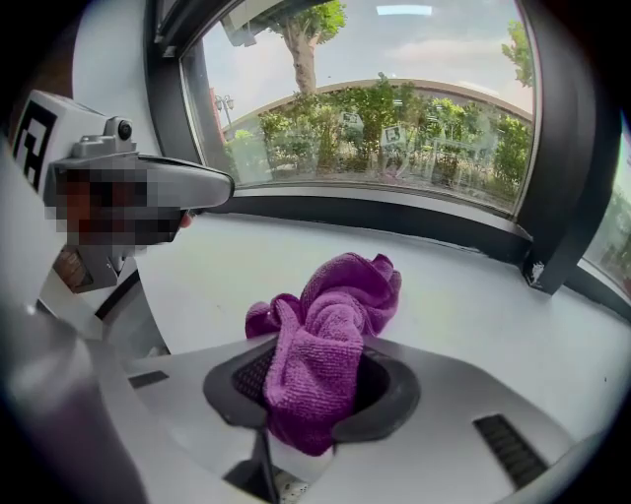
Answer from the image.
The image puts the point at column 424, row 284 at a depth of 0.144 m.
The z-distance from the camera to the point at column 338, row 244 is 0.217 m.
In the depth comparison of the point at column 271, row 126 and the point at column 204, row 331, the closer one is the point at column 204, row 331.
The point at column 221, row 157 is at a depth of 0.398 m.
